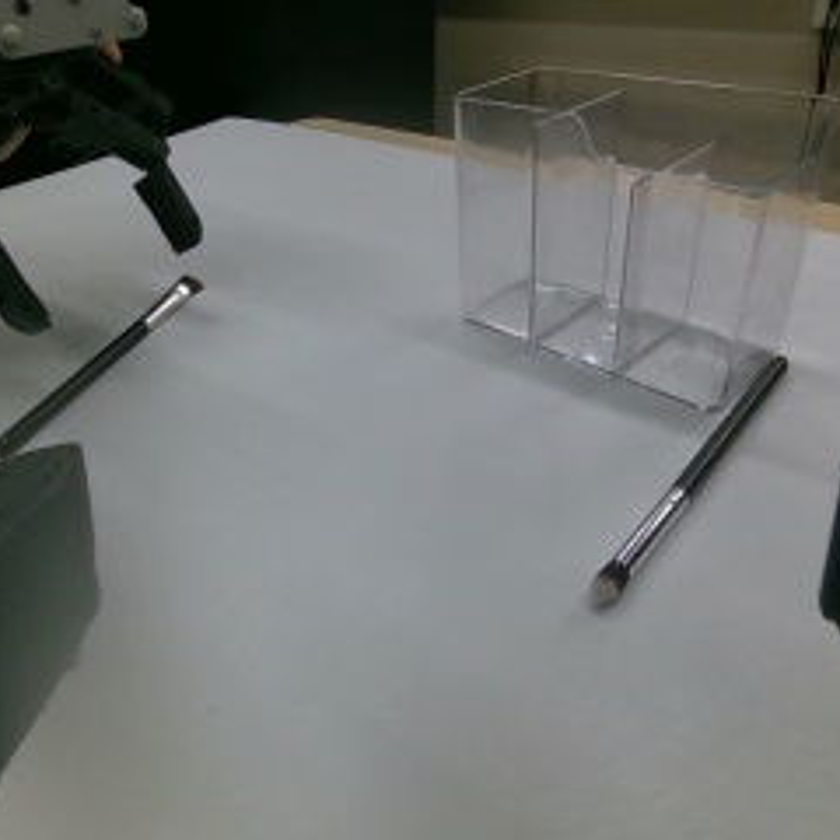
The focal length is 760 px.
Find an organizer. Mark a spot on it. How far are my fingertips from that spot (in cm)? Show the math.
Where the fingertips would meet: pixel (447, 462), depth ≈ 11.2 cm
Organizer: pixel (638, 180), depth ≈ 25.3 cm
Forward = object depth - fingertip depth = 25.3 - 11.2 = 14.1 cm
Right of the fingertips ≈ 7.5 cm
Down from the fingertips ≈ -8.6 cm
Straight-line distance = sqrt(forward^2 + right^2 + down^2) = sqrt(14.1^2 + 7.5^2 + (-8.6)^2) = 18.1 cm
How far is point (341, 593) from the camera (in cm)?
22.5
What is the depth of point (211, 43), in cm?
101.8
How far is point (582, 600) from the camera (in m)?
0.215
